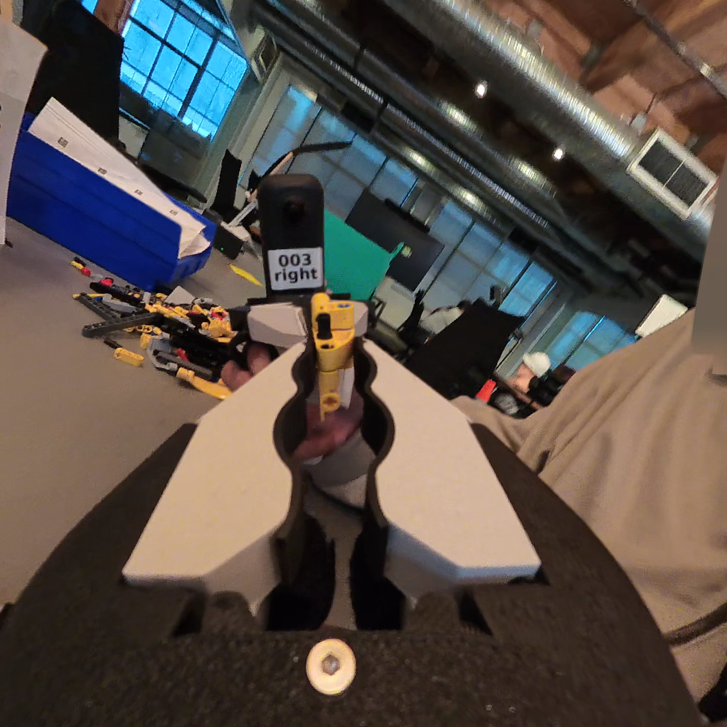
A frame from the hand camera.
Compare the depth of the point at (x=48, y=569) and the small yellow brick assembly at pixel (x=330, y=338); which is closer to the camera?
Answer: The point at (x=48, y=569)
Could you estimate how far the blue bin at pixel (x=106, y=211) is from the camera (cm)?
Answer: Approximately 49.0 centimetres
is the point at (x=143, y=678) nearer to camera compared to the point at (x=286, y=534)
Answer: Yes
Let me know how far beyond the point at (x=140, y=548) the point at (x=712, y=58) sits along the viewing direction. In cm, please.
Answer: Approximately 314.4 centimetres
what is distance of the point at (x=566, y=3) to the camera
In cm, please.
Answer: Approximately 348.2 centimetres
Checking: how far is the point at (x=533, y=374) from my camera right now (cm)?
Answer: Approximately 384.3 centimetres
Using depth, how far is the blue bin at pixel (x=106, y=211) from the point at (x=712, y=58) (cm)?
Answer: Approximately 438.3 centimetres
